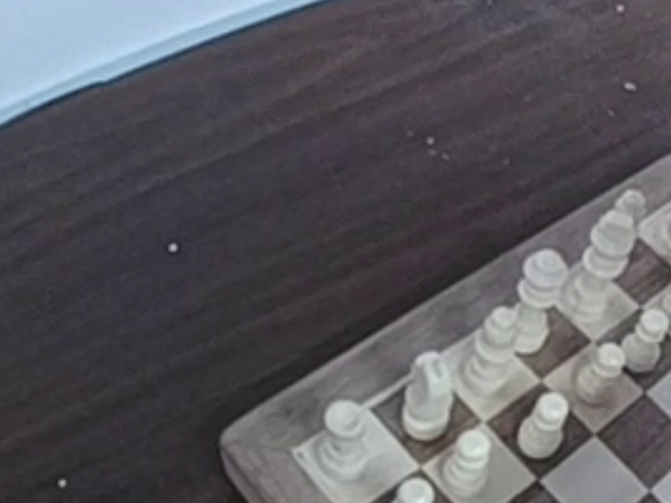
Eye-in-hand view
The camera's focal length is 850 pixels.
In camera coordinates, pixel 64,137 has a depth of 43.7 cm.
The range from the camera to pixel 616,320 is 33.7 cm.
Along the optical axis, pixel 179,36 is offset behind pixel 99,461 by 17.9 cm.
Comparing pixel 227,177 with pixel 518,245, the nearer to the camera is pixel 518,245.
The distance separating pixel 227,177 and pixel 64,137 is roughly 9.7 cm.
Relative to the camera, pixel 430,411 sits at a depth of 28.6 cm.
